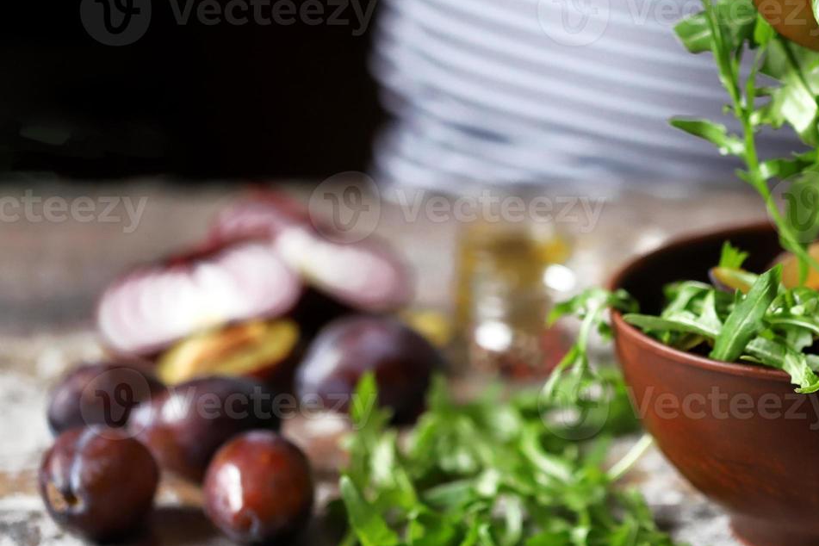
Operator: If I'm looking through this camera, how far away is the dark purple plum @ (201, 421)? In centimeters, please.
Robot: 69.3cm.
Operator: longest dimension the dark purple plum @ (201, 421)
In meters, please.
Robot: 0.049m.
